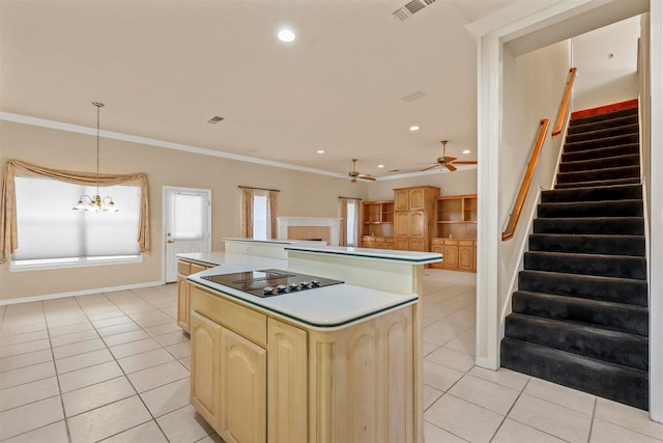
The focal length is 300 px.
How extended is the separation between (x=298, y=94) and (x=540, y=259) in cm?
336

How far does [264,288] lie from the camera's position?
1.64 metres

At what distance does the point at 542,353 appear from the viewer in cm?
246

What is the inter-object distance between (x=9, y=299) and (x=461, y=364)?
20.8ft

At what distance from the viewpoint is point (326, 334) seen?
1167mm

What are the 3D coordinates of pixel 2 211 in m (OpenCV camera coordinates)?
(-4.83, -0.15, 4.42)

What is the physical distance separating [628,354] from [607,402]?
39cm

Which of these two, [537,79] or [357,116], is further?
[357,116]

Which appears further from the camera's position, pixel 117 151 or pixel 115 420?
pixel 117 151

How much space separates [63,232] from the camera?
5.26m

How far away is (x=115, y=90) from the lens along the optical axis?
3.69 meters

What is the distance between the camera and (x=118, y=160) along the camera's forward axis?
5.46m

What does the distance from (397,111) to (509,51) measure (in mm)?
1709

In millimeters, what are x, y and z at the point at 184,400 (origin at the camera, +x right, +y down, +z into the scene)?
(-1057, 1293, 2168)

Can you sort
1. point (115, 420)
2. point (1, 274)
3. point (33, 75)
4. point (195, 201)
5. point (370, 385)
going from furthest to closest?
point (195, 201) > point (1, 274) > point (33, 75) > point (115, 420) > point (370, 385)

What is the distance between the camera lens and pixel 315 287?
5.68 ft

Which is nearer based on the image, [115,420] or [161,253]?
[115,420]

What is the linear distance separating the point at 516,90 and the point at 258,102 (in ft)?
10.0

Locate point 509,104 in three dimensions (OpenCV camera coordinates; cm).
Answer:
(169, -112, 287)

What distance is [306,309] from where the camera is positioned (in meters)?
1.29

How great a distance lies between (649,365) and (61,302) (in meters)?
6.94

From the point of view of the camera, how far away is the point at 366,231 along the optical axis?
10516mm

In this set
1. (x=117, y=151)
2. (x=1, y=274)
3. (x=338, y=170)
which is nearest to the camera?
(x=1, y=274)
